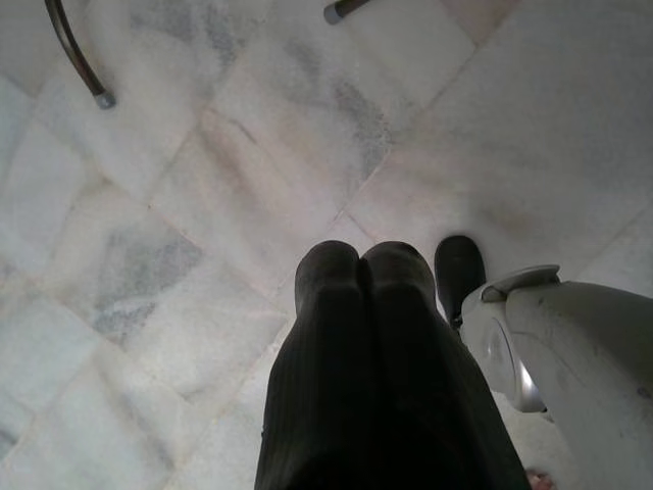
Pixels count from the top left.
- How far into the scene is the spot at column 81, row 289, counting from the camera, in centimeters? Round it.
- 73 centimeters from the camera.
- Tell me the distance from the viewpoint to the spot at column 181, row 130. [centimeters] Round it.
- That's 67 centimeters.
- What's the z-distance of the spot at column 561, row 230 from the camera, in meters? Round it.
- Estimated at 0.59 meters.
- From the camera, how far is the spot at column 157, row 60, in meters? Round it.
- It's roughly 0.66 meters from the lens.
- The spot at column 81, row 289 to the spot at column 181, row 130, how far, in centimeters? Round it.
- Looks like 33 centimeters.
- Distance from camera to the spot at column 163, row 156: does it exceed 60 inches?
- no
